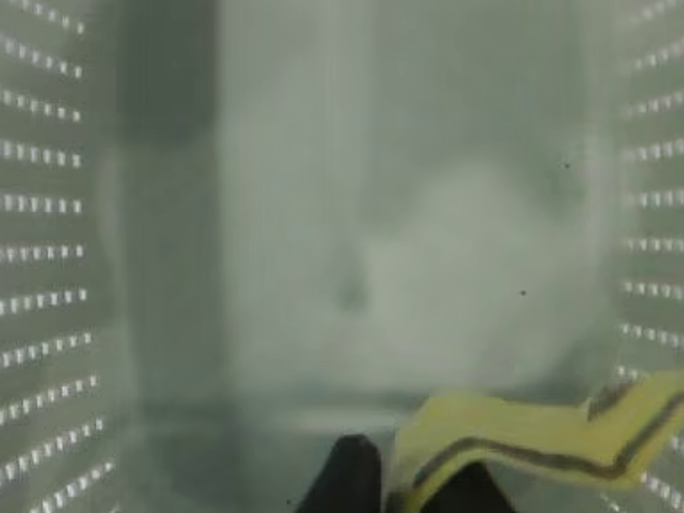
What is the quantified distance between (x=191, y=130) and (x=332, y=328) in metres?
0.06

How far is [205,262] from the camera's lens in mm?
220

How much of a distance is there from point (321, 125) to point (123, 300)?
0.213ft

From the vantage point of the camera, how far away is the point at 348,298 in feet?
0.72

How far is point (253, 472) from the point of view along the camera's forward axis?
0.727 feet

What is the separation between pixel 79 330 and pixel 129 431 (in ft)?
0.09

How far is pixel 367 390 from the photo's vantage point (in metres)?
0.22

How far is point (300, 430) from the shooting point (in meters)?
0.22

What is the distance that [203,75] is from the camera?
21.9cm

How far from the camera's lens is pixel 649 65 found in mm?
200

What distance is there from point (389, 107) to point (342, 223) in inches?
1.22

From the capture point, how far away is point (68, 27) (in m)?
0.21

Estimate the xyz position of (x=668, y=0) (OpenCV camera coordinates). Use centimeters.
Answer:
(7.2, -5.6, 19.1)

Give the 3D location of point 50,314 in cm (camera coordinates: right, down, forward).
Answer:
(-6.6, 1.3, 20.4)

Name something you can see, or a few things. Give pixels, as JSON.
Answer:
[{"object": "yellow paper strip", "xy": [635, 417]}]
